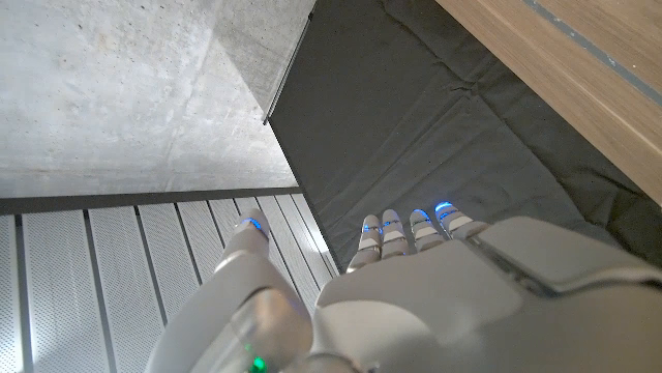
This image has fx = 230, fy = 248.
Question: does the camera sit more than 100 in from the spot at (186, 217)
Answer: No

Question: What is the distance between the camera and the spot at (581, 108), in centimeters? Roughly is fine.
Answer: 38 cm

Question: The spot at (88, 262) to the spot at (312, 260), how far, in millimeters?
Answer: 1303 mm

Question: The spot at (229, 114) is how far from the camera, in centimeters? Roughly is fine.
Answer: 127 cm

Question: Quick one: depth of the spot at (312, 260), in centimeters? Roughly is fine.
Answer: 191 cm

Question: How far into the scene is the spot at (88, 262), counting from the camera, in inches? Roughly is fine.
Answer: 42 in

